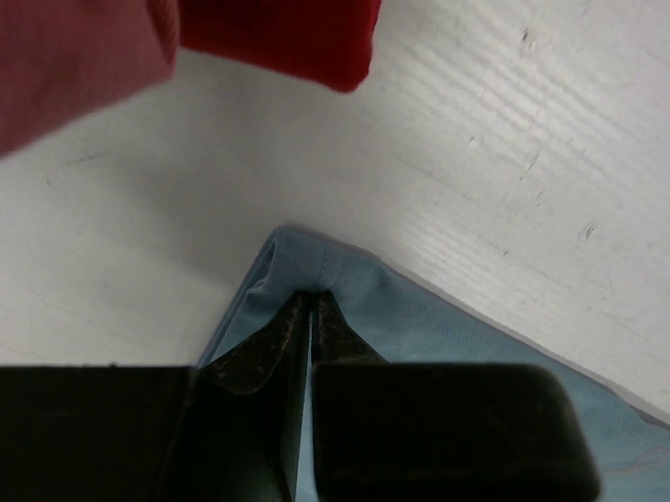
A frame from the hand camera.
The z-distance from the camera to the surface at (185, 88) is 4.7 in.
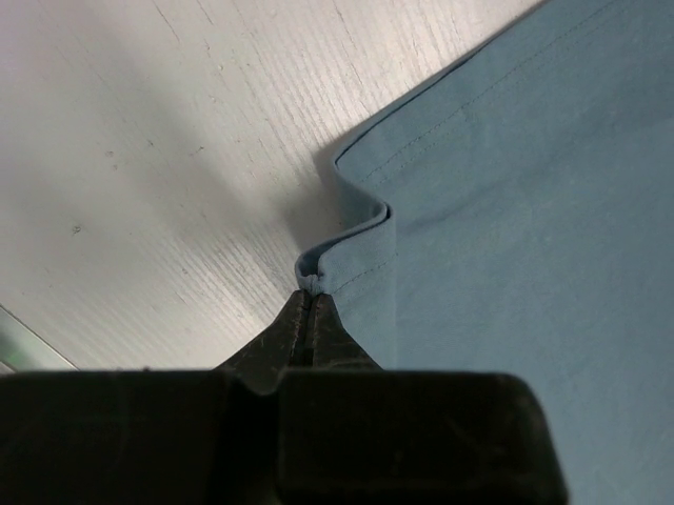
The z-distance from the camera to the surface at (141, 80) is 5.9 in.
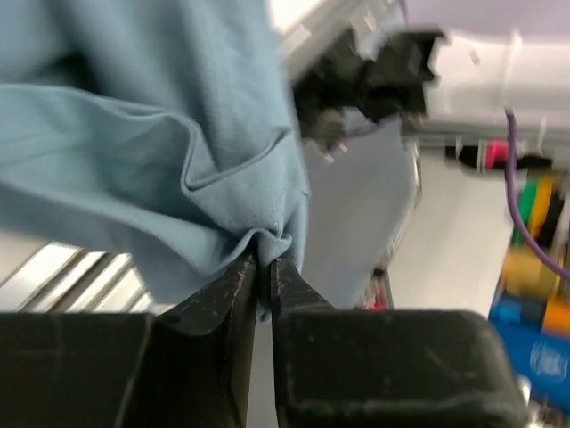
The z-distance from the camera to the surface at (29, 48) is 8.1 in.
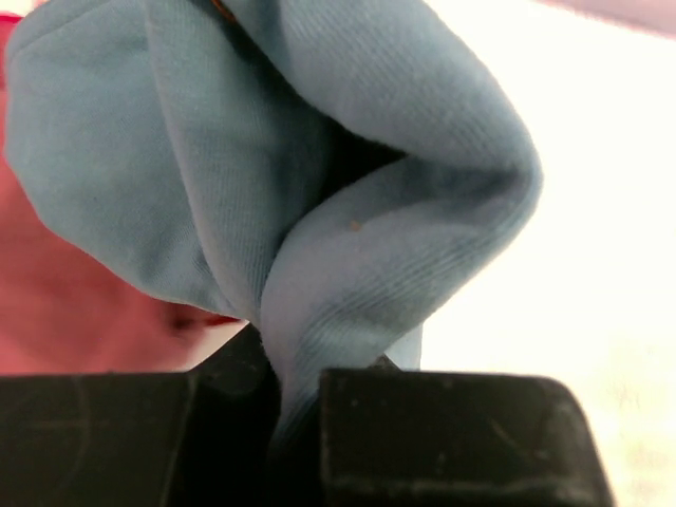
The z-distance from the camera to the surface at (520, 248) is 17.0 in.
